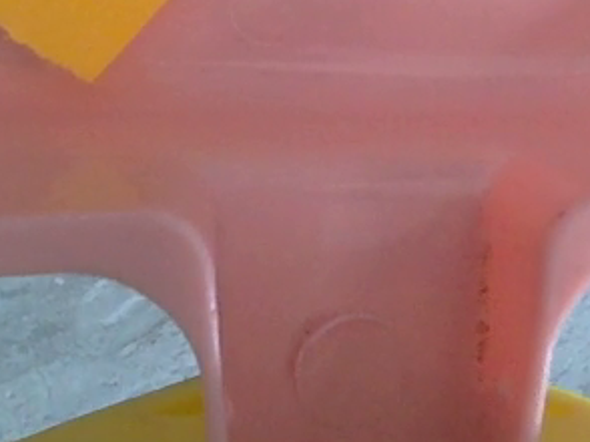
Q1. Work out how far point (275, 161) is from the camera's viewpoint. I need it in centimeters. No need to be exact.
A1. About 6 cm.

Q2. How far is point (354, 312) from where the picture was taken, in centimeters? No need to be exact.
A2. About 6 cm from the camera.

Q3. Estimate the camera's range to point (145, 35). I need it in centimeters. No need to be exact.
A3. About 8 cm.

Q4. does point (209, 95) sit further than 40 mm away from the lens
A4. Yes

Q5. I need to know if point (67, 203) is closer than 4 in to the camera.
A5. Yes

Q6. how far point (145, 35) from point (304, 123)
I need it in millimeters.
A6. I get 22 mm.

